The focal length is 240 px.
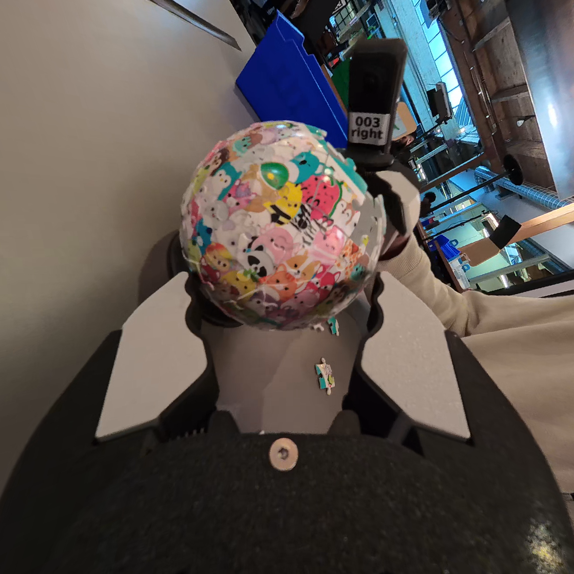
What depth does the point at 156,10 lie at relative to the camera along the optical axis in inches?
10.98

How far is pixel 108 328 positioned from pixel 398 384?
138 millimetres

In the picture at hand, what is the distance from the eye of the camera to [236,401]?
170 millimetres

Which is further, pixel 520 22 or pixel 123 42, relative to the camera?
pixel 520 22

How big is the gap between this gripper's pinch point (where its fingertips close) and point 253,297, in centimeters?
3.5

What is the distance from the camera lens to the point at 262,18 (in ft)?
11.646

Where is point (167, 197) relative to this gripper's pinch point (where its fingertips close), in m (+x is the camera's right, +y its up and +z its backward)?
(-0.093, 0.061, -0.046)

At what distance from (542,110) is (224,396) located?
15.760ft

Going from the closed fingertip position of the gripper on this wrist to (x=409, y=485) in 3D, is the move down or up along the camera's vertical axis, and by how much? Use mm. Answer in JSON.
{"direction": "down", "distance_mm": 47}

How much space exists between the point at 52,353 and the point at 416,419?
143 millimetres

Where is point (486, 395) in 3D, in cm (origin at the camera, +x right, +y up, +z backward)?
(5.3, -2.9, -6.4)

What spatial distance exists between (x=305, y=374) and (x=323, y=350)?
0.052m

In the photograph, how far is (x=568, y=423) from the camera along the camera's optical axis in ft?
0.854

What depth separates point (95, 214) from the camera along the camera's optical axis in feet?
0.468

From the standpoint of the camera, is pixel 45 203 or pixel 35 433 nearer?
pixel 35 433

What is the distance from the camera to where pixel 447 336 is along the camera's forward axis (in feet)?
0.270

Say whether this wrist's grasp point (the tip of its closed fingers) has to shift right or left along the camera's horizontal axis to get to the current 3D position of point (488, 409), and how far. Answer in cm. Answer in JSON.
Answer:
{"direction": "right", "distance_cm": 5.2}

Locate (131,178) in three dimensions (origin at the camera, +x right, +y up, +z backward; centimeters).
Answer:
(-11.0, 7.7, -17.0)

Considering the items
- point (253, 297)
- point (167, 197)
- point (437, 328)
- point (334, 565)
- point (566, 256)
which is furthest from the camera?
point (566, 256)

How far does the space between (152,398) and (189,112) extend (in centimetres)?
29.5

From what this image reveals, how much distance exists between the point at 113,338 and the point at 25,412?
0.183 ft

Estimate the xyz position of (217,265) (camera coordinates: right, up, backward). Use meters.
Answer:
(-0.033, 0.010, -0.114)

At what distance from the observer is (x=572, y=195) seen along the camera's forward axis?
3.284 meters

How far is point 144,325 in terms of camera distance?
0.086m

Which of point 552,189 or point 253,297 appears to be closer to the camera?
point 253,297

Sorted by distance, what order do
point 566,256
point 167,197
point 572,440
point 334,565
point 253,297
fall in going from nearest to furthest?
point 334,565, point 253,297, point 167,197, point 572,440, point 566,256

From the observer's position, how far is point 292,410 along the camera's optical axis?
0.209 m
